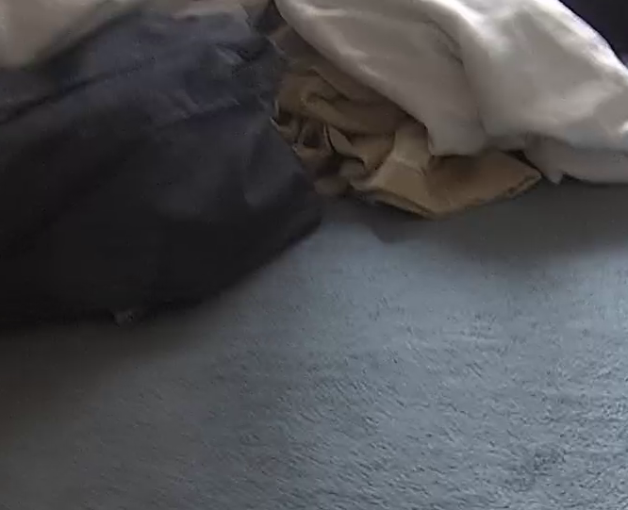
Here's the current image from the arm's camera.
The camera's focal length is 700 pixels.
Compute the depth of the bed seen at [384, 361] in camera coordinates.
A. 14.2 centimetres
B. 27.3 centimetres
B.
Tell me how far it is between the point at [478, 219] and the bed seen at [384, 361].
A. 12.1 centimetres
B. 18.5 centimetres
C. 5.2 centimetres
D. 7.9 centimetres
A.
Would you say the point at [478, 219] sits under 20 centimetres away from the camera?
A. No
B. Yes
A.
